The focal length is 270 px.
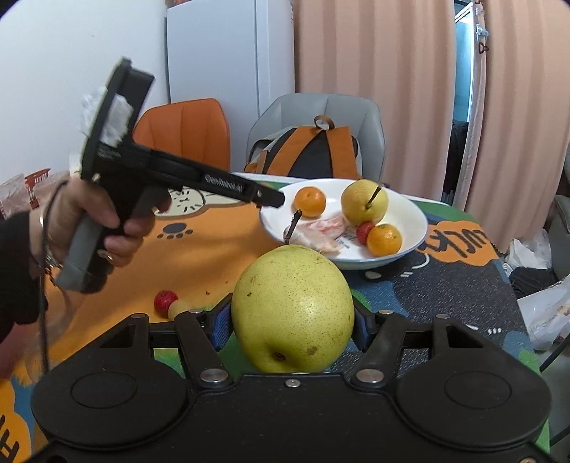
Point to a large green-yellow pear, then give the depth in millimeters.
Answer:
(293, 308), 96 millimeters

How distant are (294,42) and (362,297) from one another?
1499 millimetres

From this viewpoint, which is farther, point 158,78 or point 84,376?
point 158,78

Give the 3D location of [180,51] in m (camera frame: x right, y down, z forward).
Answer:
(-0.534, -0.875, 0.955)

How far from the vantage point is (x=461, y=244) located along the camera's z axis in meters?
0.32

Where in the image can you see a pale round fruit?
(178, 308)

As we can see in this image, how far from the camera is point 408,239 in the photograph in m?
0.28

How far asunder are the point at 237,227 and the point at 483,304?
325 millimetres

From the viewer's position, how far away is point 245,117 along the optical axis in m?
1.07

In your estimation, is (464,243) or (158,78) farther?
(158,78)

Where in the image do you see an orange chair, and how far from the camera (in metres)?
[185, 132], 1.048 metres

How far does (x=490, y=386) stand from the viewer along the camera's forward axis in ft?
0.14

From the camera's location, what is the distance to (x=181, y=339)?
72 millimetres

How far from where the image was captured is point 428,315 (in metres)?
0.22

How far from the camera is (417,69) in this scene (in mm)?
1105

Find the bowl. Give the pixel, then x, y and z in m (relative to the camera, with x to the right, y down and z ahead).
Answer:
(415, 216), at (0.157, -0.025, 0.314)

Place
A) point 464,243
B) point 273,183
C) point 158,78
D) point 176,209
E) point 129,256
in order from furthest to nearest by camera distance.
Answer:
point 158,78 → point 273,183 → point 176,209 → point 464,243 → point 129,256

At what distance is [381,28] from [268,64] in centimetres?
70.9

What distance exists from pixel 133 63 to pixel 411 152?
1508mm

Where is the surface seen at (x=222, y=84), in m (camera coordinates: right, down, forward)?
(-0.311, -0.671, 1.013)

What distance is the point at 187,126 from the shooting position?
1039mm
